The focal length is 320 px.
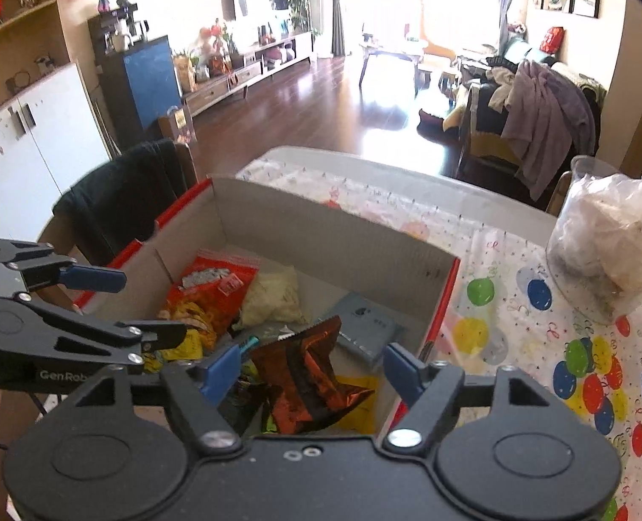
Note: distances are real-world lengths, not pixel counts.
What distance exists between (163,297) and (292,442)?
1.065 ft

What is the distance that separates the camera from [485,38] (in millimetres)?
2971

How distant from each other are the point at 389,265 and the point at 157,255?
0.24 metres

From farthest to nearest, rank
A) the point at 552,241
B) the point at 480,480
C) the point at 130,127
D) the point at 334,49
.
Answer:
the point at 334,49, the point at 130,127, the point at 552,241, the point at 480,480

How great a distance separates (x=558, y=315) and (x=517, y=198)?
5.342 ft

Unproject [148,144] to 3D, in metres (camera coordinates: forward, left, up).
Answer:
(0.566, 0.362, 0.250)

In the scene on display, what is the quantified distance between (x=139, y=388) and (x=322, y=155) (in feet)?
1.76

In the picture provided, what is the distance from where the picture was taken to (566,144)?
4.066 ft

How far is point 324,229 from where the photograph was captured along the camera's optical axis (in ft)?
1.02

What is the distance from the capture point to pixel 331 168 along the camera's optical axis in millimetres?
527

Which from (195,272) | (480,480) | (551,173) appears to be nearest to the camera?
(480,480)

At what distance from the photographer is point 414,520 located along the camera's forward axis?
3.5 centimetres

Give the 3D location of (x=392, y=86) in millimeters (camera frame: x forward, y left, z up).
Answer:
(3070, -798, 1942)

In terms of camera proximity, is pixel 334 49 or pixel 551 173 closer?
pixel 551 173

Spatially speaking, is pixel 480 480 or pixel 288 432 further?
pixel 288 432

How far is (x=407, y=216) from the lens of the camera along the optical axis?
44.2 cm

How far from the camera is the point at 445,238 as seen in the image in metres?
0.41

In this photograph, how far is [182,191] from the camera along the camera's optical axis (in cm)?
64.8

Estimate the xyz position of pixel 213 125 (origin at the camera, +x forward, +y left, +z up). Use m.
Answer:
(2.437, 0.918, 1.176)

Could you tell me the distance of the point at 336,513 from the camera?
0.04 meters

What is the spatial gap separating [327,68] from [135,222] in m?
3.86

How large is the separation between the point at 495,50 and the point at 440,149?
2.52 meters

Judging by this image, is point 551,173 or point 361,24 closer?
point 551,173
